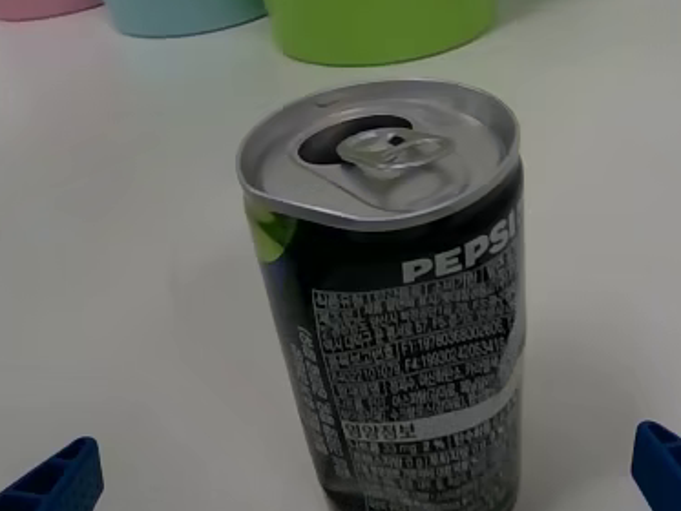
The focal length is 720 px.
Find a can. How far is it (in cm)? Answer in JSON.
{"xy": [391, 314], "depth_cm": 12.5}
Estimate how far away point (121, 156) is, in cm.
37.1
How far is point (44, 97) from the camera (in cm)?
45.3
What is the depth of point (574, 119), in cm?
34.2
